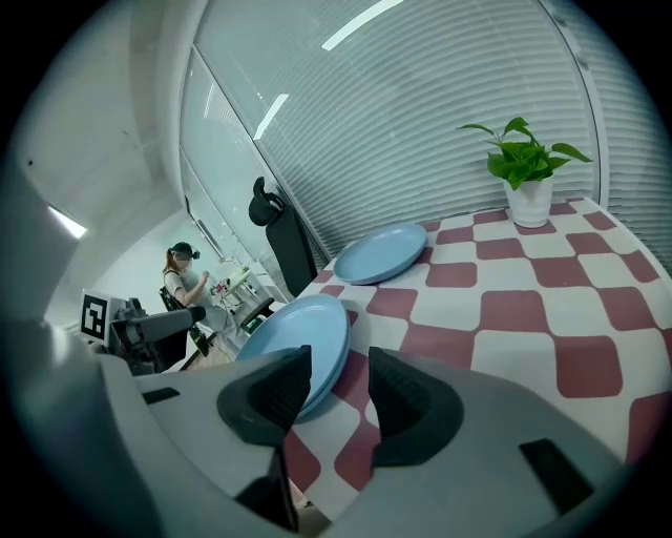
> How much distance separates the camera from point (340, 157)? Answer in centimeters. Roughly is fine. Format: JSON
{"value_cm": 48}
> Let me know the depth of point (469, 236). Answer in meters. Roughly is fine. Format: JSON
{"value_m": 0.28}
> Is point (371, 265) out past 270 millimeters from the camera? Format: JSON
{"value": true}
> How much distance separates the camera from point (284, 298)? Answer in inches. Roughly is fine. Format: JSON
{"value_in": 48}
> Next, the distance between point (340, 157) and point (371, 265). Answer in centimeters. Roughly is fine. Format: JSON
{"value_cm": 39}
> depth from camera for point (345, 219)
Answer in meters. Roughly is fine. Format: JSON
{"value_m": 0.65}
